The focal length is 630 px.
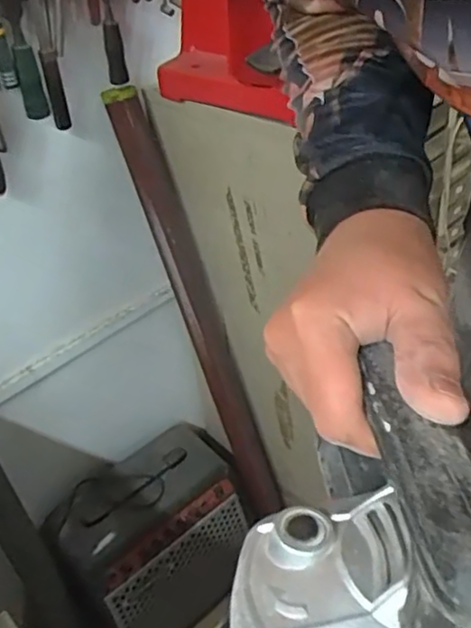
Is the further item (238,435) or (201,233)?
(238,435)

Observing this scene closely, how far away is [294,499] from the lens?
3.754 feet

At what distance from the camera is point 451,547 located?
18.9 centimetres

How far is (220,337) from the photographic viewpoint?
3.317 ft

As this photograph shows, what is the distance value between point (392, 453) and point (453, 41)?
0.170 meters

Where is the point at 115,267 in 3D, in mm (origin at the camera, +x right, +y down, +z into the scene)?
(-189, -74, 981)

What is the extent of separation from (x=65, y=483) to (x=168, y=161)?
563 millimetres

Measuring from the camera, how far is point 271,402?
3.388ft

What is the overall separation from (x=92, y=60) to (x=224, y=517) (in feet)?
2.540

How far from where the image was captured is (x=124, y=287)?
39.77 inches

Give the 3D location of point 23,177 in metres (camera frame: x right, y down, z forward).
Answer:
(-0.270, -0.174, 0.785)

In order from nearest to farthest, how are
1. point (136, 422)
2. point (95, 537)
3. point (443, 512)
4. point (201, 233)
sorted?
point (443, 512), point (201, 233), point (95, 537), point (136, 422)

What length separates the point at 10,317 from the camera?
0.925 meters

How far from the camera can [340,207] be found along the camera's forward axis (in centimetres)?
34.4

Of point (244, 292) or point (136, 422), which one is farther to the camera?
point (136, 422)

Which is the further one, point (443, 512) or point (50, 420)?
point (50, 420)

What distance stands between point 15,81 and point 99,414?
0.569m

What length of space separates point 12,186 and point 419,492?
2.289 ft

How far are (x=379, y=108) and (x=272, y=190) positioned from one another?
42.2 centimetres

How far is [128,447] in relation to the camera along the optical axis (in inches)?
45.91

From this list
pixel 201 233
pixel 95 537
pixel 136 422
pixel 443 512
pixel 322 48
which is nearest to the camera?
pixel 443 512

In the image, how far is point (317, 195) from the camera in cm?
36.4

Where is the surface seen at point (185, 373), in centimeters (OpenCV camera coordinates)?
(-9.6, 11.2, 121.7)
